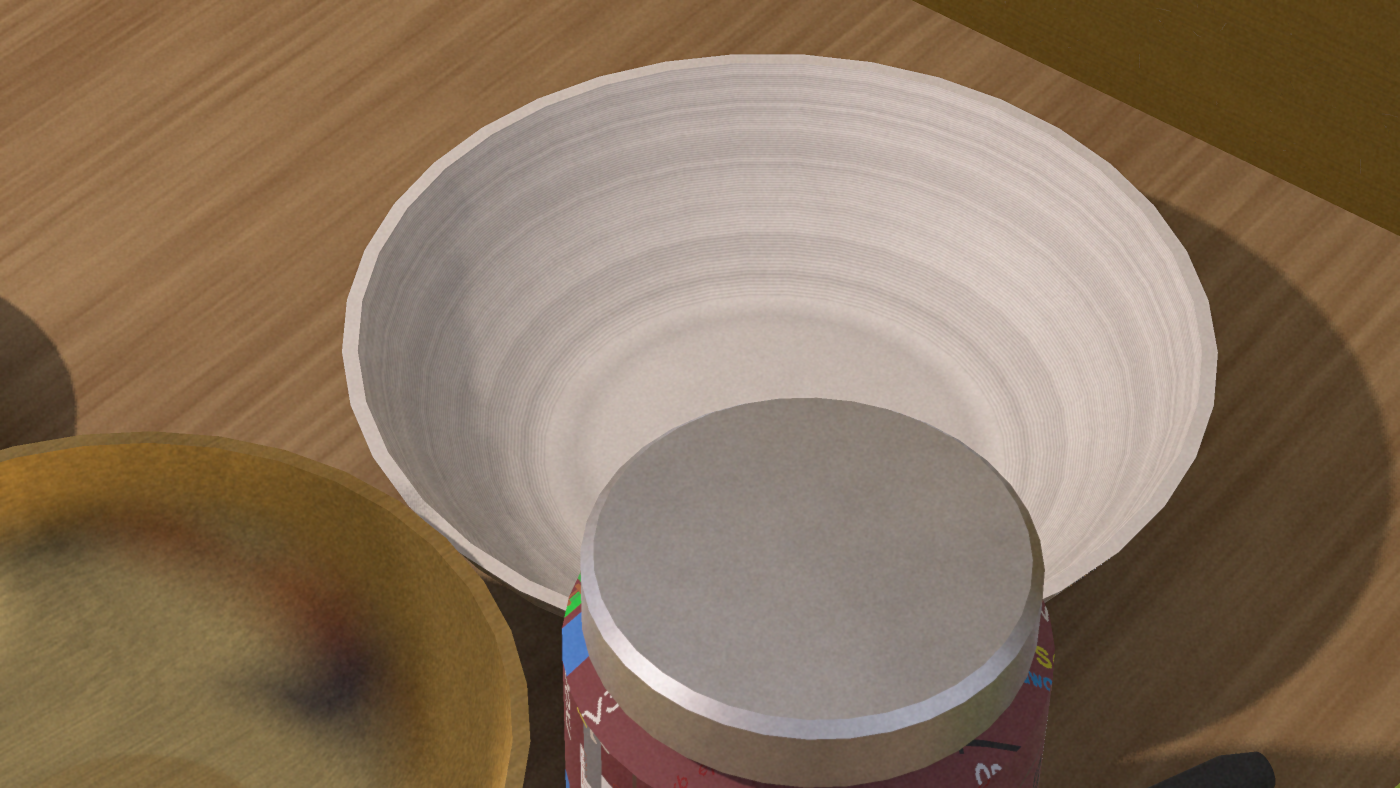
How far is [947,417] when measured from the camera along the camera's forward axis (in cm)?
67.0

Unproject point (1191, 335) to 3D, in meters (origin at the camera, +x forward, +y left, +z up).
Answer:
(0.641, -0.095, 0.011)

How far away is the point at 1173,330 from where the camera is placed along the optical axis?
25.51 inches

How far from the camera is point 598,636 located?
1.626 feet

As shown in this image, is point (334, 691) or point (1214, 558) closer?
point (334, 691)

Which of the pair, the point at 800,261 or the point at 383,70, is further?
the point at 383,70

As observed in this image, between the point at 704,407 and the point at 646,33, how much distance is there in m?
0.128

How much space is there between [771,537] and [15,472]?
0.554 feet

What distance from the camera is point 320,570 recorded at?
608 millimetres

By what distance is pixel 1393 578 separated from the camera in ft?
2.119

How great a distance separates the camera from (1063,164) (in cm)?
67.9

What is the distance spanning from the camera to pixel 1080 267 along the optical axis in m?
0.674

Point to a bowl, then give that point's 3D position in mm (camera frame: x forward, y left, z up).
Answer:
(770,285), at (696, -15, 23)

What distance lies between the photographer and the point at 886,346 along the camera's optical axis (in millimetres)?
685

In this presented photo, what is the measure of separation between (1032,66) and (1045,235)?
0.089 m

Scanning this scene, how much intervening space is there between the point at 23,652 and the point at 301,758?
0.056 meters

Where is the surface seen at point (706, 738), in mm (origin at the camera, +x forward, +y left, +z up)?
(485, -1, -51)

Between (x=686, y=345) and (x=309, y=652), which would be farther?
(x=686, y=345)
